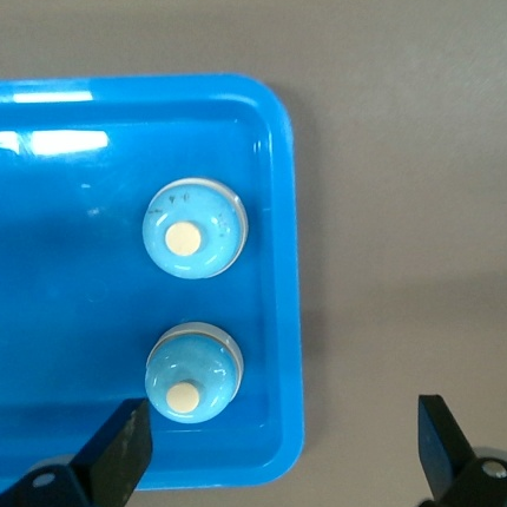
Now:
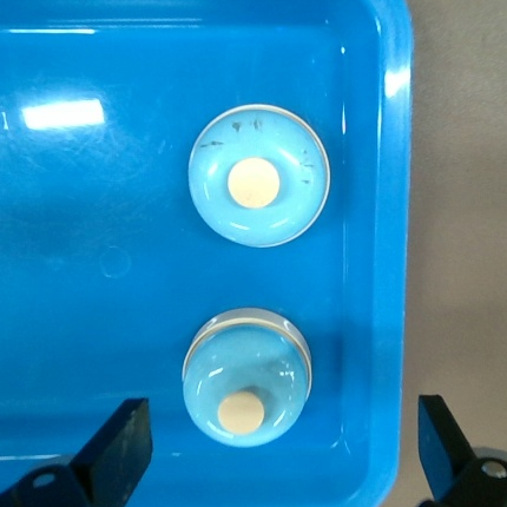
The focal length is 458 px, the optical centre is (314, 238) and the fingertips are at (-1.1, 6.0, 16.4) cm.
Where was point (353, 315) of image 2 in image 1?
[269, 323]
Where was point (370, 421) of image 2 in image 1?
[281, 404]
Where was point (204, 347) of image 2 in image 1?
[160, 350]
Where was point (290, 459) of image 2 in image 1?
[228, 434]
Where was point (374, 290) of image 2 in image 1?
[276, 307]
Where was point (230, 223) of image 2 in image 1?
[174, 265]
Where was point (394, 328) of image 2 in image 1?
[293, 334]
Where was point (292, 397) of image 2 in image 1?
[224, 386]
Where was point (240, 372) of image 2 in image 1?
[182, 368]
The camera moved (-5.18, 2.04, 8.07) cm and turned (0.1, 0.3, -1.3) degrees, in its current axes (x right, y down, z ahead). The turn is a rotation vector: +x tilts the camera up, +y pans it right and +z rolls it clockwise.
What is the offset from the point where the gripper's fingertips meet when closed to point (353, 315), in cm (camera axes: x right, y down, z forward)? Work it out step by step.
Match in image 1: (269, 323)
Lens distortion: small
With the camera's turn undone = (269, 323) rotated by (-0.1, -0.3, 1.3) degrees = (265, 323)
Parallax in x = 265 - 353 = -88 px
Pixels from centre = 265 - 314 = -49 px
Depth = (focal length * move right - pixels from centre * move ahead) / parallax = (458 * (-5.18) - (-49) * 8.07) / (-88) = (-2372.44 - (-395.43)) / (-88) = -1977.01 / (-88) = 22.5 cm
Right of the camera = (x - centre x) * depth / focal length = (353 - 314) * 22.5 / 458 = 1.9 cm
Down from the camera = (y - centre y) * depth / focal length = (315 - 238) * 22.5 / 458 = 3.8 cm
Offset = (right, down, depth) - fingertips = (1.9, 3.8, 22.5) - (-1.1, 6.0, 16.4) = (3.0, -2.2, 6.1) cm
Would closing now pinch that exact spot? no
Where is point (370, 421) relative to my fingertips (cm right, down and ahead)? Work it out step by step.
Match in image 1: (281, 404)
Lens distortion: small
With the camera's turn undone = (281, 404) rotated by (-0.1, -0.3, 1.3) degrees = (275, 404)
Parallax in x = 275 - 370 = -95 px
Pixels from centre = 275 - 314 = -39 px
Depth = (focal length * move right - pixels from centre * move ahead) / parallax = (458 * (-5.18) - (-39) * 8.07) / (-95) = (-2372.44 - (-314.73)) / (-95) = -2057.71 / (-95) = 21.7 cm
Right of the camera = (x - centre x) * depth / focal length = (370 - 314) * 21.7 / 458 = 2.7 cm
Down from the camera = (y - centre y) * depth / focal length = (421 - 238) * 21.7 / 458 = 8.7 cm
Offset = (right, down, depth) - fingertips = (2.7, 8.7, 21.7) - (-1.1, 6.0, 16.4) = (3.8, 2.7, 5.3) cm
Would closing now pinch that exact spot? no
